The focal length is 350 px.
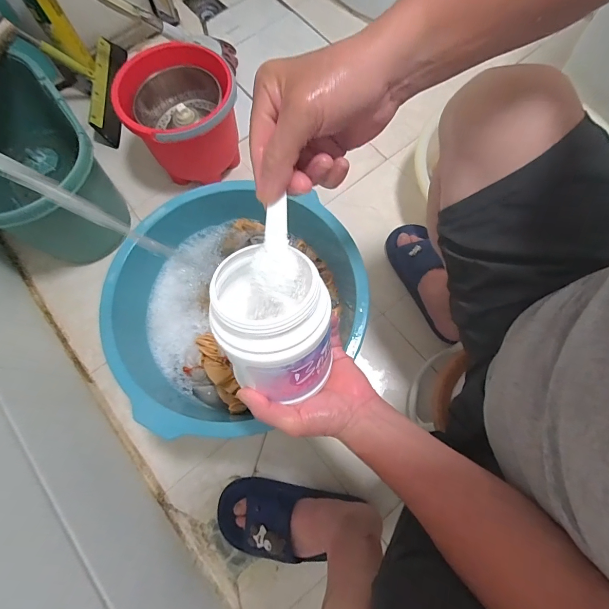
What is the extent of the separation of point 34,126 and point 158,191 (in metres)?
0.320

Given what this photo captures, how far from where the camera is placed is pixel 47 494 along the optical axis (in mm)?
464

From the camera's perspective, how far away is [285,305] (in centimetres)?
28.7

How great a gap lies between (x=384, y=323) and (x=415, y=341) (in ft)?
0.255

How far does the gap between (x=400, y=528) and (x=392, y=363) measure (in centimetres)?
38.8

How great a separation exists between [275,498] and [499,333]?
463 millimetres

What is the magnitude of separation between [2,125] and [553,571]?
3.915ft

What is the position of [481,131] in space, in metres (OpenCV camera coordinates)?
(0.180, -0.176, 0.358)

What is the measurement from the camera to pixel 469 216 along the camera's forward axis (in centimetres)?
40.1

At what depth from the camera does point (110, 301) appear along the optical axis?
512 millimetres

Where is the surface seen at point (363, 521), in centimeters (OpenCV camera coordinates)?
(9.4, 34.8, 56.4)

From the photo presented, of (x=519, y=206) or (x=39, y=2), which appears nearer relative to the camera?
(x=519, y=206)

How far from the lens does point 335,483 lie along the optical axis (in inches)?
27.08

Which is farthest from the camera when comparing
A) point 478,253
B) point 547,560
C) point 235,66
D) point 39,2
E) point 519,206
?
point 235,66

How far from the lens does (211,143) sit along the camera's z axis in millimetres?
845

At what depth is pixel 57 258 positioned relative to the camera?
0.796 metres

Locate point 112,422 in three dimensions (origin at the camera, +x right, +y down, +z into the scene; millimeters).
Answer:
(-387, 239, 709)

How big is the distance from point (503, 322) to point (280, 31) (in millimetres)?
1066

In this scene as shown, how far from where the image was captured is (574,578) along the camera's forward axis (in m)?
0.258

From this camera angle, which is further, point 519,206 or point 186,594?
point 186,594

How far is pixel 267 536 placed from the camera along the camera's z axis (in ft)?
1.922

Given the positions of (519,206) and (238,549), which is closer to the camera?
(519,206)

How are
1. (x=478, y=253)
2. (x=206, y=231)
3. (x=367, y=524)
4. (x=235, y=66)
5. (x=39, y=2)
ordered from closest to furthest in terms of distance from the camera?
(x=478, y=253)
(x=367, y=524)
(x=206, y=231)
(x=39, y=2)
(x=235, y=66)
